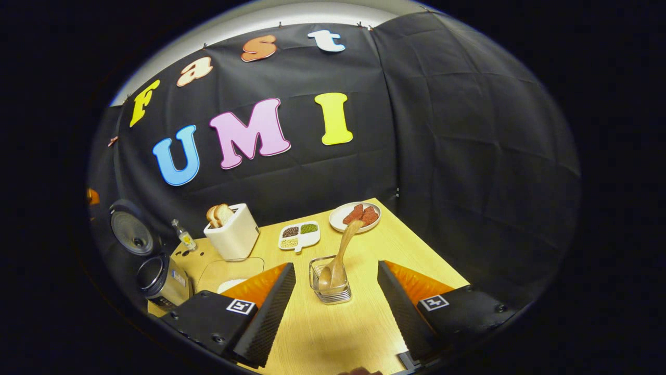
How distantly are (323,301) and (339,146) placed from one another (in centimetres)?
76.4

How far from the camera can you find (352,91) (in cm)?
74.9

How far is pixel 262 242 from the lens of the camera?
599mm

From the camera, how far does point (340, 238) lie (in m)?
0.558

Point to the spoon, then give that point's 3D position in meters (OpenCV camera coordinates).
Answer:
(341,252), at (0.015, 0.143, 0.324)

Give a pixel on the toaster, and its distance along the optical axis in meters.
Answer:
[232,229], 0.478 meters

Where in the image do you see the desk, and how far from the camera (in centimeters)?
[374, 250], 46.5 centimeters

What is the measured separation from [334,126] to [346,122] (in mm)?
77

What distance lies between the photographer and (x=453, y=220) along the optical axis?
700 millimetres

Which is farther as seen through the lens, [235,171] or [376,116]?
[376,116]

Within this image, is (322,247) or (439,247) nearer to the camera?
(322,247)

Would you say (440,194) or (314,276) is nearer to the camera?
(314,276)

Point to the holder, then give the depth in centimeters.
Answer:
(329, 284), 30.4 centimeters

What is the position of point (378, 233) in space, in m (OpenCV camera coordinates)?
(0.152, 0.161, 0.537)

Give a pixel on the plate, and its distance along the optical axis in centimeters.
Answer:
[338, 218], 66.7 centimeters

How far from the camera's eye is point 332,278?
29.5 centimetres

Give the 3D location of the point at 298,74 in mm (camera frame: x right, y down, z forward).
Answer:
(-181, -684, 637)

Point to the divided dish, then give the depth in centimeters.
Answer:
(298,235), 59.4 centimeters

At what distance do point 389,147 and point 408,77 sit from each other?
1.680ft

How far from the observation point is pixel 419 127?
74.0 centimetres

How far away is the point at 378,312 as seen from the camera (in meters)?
0.255

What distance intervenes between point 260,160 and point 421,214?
0.949m

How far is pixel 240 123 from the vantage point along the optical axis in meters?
0.642
